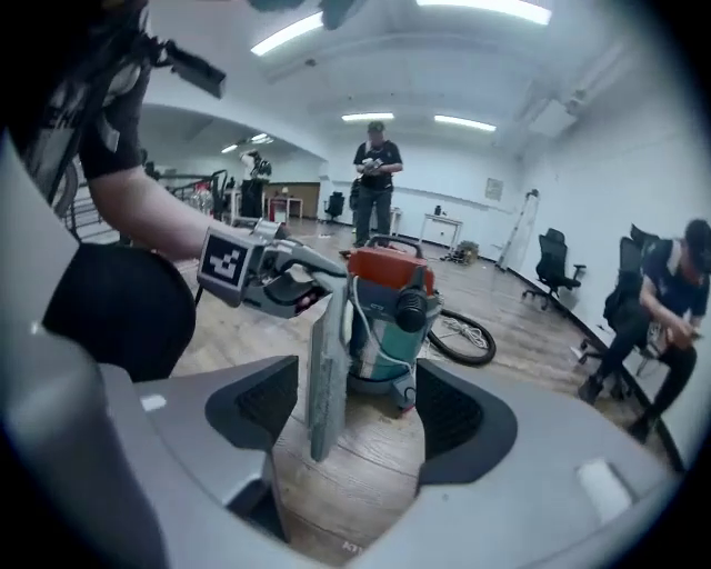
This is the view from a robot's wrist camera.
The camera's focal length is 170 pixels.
What's the z-distance of the black hose coil from the camera?
=> 79 centimeters
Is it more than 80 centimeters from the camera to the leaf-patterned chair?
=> can't see any leaf-patterned chair
Say how far the surface at (352,141) is from the surface at (320,180).
=> 173 centimeters
depth from camera for the surface at (397,209)
=> 457 centimeters
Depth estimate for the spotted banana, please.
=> not in view
Tell me the distance from the viewpoint to the vacuum.
=> 35 centimeters
